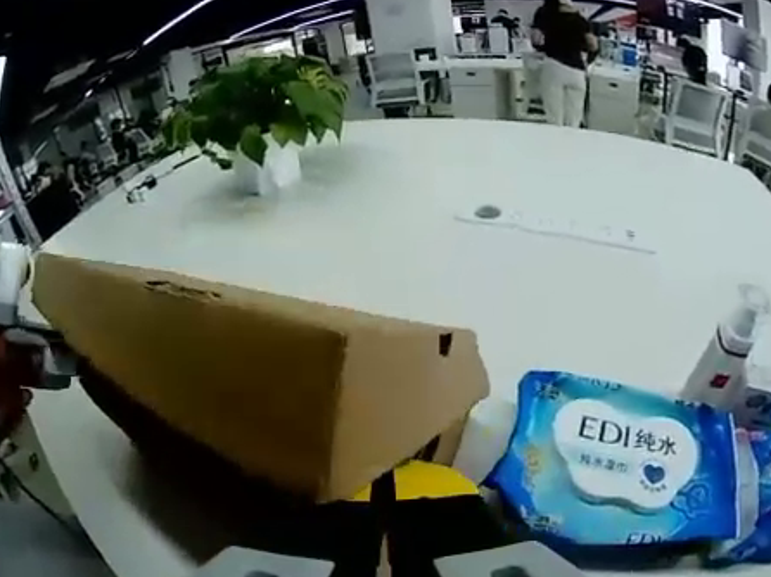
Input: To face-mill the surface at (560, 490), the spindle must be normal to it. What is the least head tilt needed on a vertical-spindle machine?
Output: 10 degrees
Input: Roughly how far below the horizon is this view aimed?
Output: 37 degrees
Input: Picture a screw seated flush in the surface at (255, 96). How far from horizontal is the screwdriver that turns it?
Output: 0 degrees
